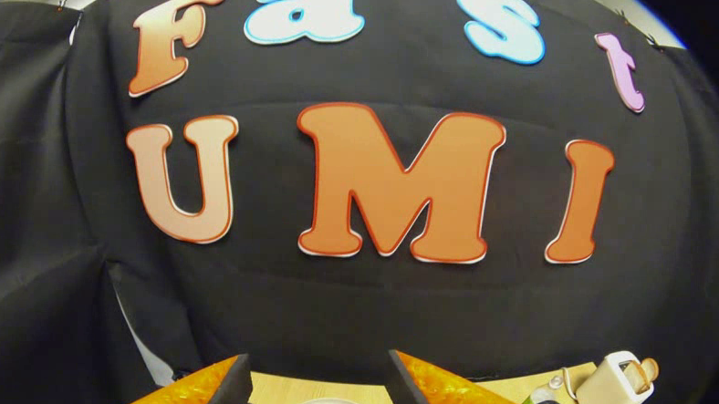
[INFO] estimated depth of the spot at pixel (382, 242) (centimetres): 53.5
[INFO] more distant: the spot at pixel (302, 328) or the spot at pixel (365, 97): spot at pixel (302, 328)
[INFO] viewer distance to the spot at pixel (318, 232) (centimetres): 53.8
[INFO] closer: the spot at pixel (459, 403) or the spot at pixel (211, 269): spot at pixel (459, 403)
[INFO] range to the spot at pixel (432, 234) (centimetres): 52.8
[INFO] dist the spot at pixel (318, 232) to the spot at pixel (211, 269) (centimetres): 30.1
